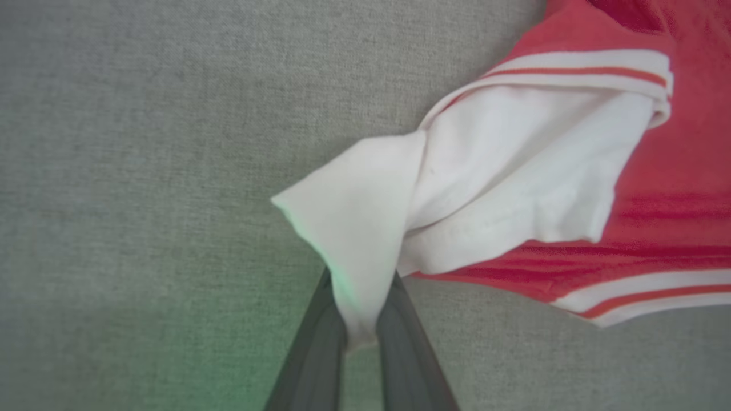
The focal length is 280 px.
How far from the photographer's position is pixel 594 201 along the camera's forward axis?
8.0 cm

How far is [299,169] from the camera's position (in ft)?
0.346

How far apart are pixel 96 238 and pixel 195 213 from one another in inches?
1.43

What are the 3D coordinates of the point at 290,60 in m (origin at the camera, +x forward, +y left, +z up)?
(0.111, 0.030, 0.055)

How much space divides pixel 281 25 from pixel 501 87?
3.55 inches

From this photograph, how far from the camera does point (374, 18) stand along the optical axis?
12.0cm

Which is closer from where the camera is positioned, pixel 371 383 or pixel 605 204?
pixel 605 204

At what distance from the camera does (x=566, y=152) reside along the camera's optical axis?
0.081 metres

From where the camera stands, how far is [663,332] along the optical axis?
118 mm

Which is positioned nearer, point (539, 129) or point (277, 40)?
point (539, 129)

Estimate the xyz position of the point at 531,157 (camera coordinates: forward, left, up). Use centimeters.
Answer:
(8.3, -5.0, 1.2)

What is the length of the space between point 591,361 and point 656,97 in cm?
10.6

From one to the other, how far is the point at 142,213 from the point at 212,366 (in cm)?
6.0

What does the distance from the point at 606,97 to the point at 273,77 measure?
115mm

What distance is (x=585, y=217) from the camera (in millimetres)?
80

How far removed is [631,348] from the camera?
115mm

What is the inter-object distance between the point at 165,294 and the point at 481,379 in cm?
12.3

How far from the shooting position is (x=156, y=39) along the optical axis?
0.108 metres

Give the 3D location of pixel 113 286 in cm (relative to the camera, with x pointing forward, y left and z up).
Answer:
(9.5, 8.9, -3.2)

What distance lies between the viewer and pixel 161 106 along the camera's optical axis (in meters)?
0.104
